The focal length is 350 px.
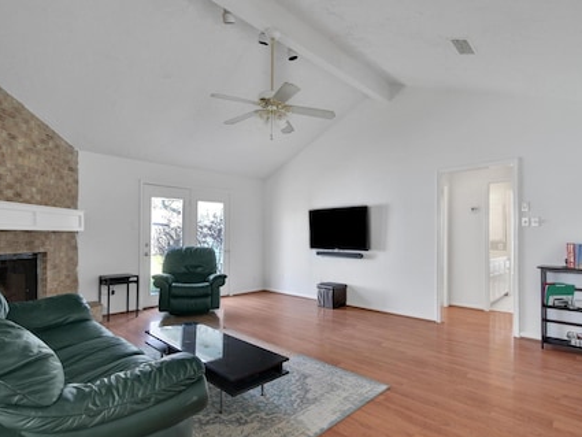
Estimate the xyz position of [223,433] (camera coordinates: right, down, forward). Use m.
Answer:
(-0.42, 1.34, 2.11)

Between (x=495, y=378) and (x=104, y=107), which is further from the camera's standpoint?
(x=104, y=107)

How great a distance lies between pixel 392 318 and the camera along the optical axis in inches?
196

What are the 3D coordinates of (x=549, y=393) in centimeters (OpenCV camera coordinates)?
(201, 137, 264)

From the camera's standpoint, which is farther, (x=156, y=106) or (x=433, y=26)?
(x=156, y=106)

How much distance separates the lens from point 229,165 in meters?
6.54

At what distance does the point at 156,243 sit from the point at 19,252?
2.04m

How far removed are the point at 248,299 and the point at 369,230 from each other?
8.37 feet

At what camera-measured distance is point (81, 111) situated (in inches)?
169

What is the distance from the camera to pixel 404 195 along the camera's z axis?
17.2 ft

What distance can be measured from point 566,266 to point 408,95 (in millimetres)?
3011

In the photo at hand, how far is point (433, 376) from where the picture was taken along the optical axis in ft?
9.83

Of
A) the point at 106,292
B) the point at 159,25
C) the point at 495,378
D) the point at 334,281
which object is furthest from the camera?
the point at 334,281

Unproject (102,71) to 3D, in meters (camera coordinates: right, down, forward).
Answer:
(-2.03, -1.56, 3.86)

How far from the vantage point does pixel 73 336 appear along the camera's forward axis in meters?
2.50

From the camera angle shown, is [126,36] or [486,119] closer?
[126,36]

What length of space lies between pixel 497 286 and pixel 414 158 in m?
2.80

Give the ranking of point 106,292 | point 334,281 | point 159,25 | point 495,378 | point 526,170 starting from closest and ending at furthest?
point 495,378 < point 159,25 < point 526,170 < point 106,292 < point 334,281

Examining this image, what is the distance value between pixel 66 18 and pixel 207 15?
124 centimetres

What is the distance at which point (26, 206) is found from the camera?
12.4 feet

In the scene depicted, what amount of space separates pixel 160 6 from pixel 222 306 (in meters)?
4.21

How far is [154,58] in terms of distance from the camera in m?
3.87

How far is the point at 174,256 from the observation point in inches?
212
